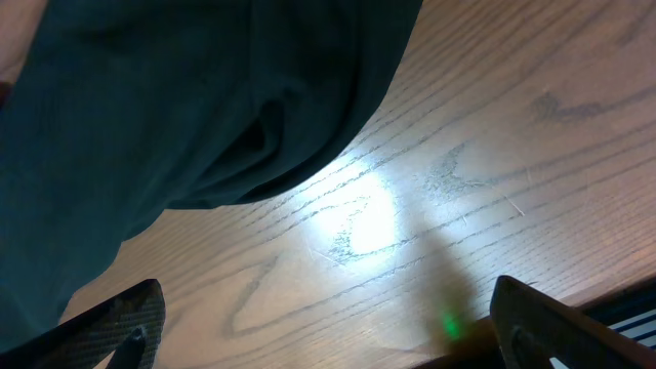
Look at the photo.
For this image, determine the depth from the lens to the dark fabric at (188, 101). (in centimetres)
19.4

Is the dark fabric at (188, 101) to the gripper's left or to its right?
left

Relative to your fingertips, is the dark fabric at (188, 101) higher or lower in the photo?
higher

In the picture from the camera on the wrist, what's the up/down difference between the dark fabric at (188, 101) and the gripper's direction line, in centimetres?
3.4 up

